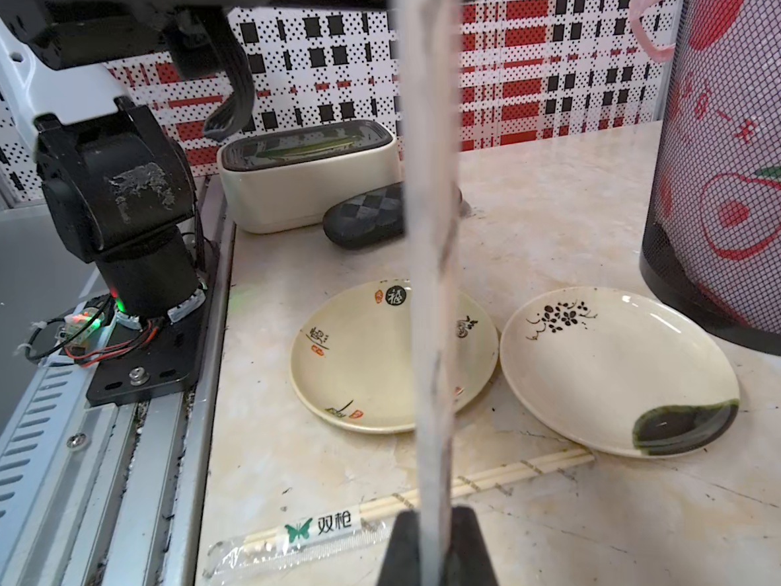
Q: Is the cream flower plate at (613,366) found on the right side of the jaws from the camera's view? Format: JSON
A: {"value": true}
Q: Along the approach direction, how far is the cream flower plate at (613,366) past the fingertips, in m? Format: JSON
A: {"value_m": 0.21}
